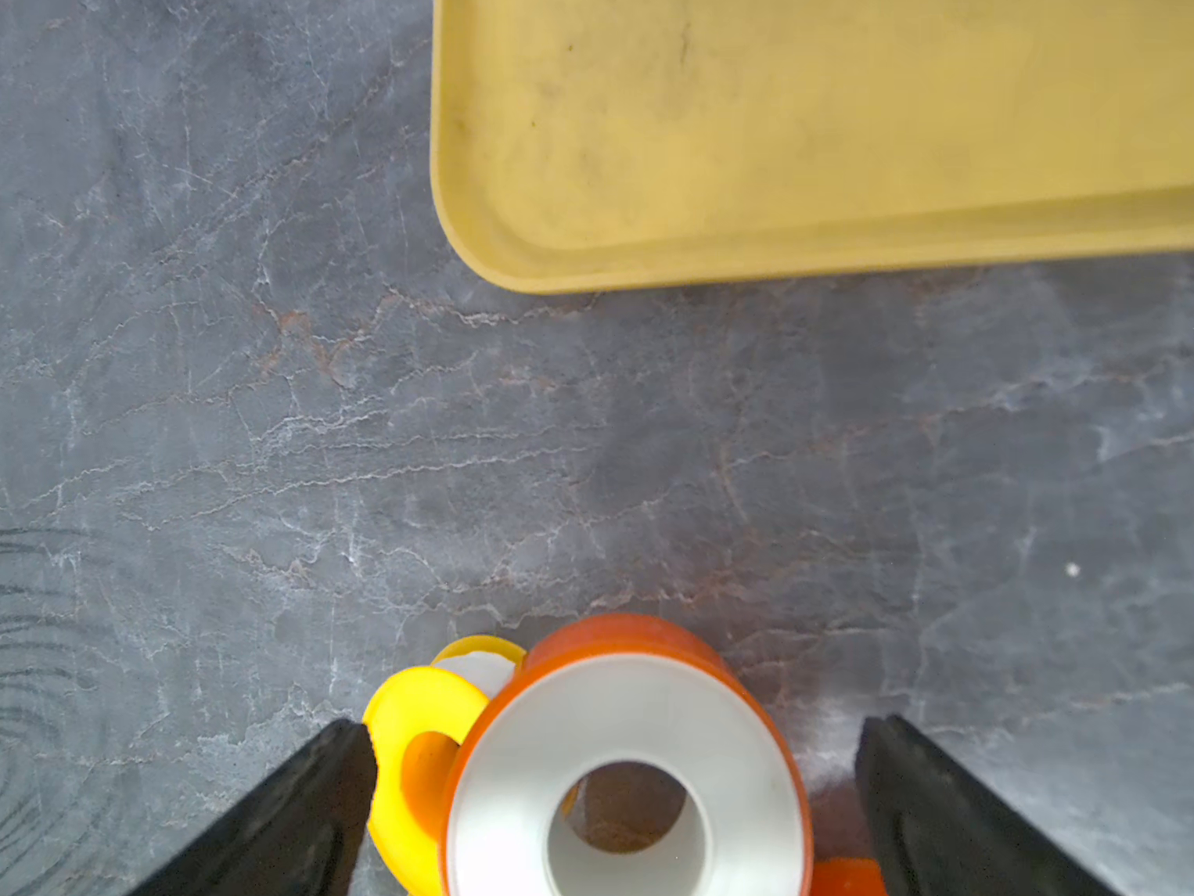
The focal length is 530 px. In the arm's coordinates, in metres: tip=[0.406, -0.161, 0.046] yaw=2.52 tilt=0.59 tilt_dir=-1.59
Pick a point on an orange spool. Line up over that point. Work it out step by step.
Orange spool: pixel (516, 782)
Spot straight below the gripper: (624, 724)
Offset right in the image ≈ -0.019 m
Offset up in the image ≈ -0.010 m
Image right, in the arm's axes = (cos(yaw), sin(yaw)) = (cos(2.52), sin(2.52)) = (-0.813, 0.582)
Image up, in the arm's axes = (-sin(yaw), cos(yaw)) = (-0.582, -0.813)
Move = offset right * image right + offset up * image up = -0.019 * (-0.813, 0.582) + (-0.010) * (-0.582, -0.813) = (0.021, -0.003) m
New position = tip + move = (0.406, -0.161) + (0.021, -0.003) = (0.427, -0.164) m
Distance to move = sqrt(0.021^2 + (-0.003)^2) = 0.021 m
Lined up to begin with (within 0.02 m)? 0.021 >= 0.02, so no
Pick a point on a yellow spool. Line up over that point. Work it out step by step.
Yellow spool: pixel (413, 740)
Spot straight below the gripper: (624, 724)
Offset right in the image ≈ -0.065 m
Offset up in the image ≈ -0.022 m
Image right, in the arm's axes = (cos(yaw), sin(yaw)) = (cos(2.52), sin(2.52)) = (-0.813, 0.582)
Image up, in the arm's axes = (-sin(yaw), cos(yaw)) = (-0.582, -0.813)
Move = offset right * image right + offset up * image up = -0.065 * (-0.813, 0.582) + (-0.022) * (-0.582, -0.813) = (0.066, -0.020) m
New position = tip + move = (0.406, -0.161) + (0.066, -0.020) = (0.472, -0.181) m
Distance to move = sqrt(0.066^2 + (-0.020)^2) = 0.069 m
Lined up to begin with (within 0.02 m)? 0.069 >= 0.02, so no
